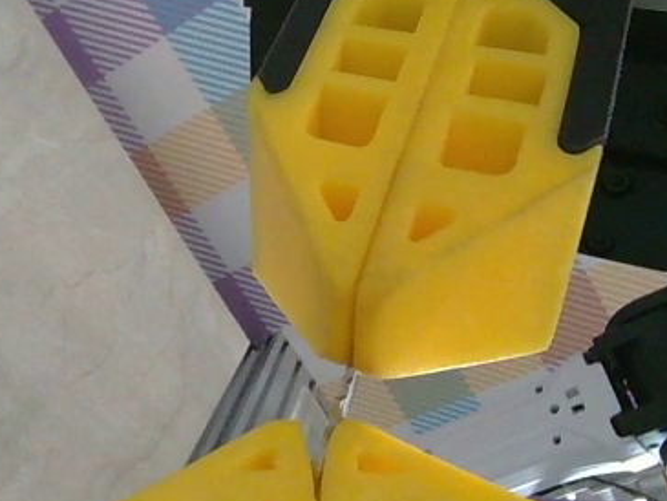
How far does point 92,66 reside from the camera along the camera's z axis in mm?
772

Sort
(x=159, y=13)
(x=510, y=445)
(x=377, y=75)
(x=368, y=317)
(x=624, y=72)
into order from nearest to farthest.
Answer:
(x=368, y=317), (x=377, y=75), (x=624, y=72), (x=510, y=445), (x=159, y=13)

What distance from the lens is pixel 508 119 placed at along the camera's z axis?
95 mm

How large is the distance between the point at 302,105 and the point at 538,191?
1.33 inches

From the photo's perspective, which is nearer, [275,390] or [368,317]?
[368,317]

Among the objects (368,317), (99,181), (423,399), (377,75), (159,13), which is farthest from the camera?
(423,399)

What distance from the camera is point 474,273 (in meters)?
0.089

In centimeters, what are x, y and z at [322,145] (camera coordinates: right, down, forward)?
(-0.1, -1.4, 9.5)

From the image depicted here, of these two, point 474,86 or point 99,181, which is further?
point 99,181

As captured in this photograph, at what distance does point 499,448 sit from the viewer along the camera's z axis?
0.492 metres

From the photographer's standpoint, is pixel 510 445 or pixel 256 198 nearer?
pixel 256 198

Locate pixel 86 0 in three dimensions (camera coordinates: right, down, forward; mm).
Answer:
(-265, -268, 745)

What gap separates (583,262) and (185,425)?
17.20 inches

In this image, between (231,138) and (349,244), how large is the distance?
0.714 meters

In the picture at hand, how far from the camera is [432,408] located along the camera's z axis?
857 millimetres

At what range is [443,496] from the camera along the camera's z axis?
0.244 feet

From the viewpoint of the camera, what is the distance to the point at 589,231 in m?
0.153

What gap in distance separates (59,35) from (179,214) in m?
0.239

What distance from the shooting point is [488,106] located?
0.318ft

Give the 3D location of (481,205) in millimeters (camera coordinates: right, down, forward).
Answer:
(18, -6, 88)

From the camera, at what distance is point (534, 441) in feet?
1.579

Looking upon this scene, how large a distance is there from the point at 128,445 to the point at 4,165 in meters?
0.238

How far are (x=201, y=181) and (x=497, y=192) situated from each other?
0.740 metres
